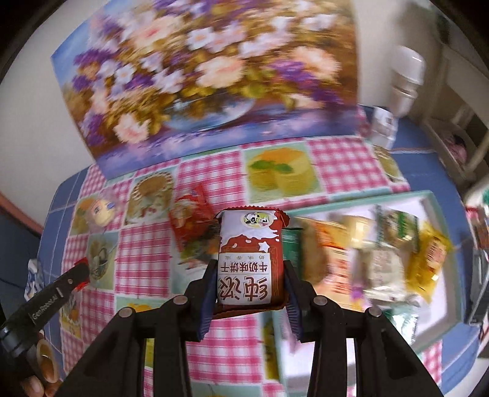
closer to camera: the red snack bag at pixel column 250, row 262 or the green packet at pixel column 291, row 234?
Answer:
Pretty sure it's the red snack bag.
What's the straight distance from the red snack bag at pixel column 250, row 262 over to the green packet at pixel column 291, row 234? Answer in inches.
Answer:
approx 4.9 in
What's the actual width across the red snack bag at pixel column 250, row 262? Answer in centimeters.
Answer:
About 3.8 cm.
